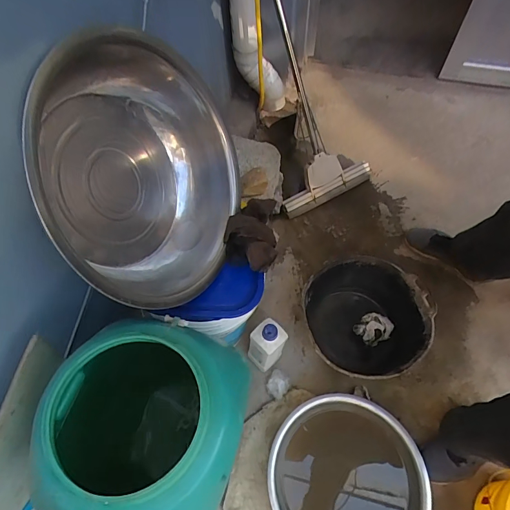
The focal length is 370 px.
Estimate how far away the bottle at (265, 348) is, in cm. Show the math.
Endpoints: (250, 360), (282, 328)
Actual span ≈ 12.8 cm
Span in the image = √((282 - 250)² + (360 - 328)²) = 45 px
Distance = focal length · actual span / span in the image = 370 · 12.8 / 45 = 105.2 cm
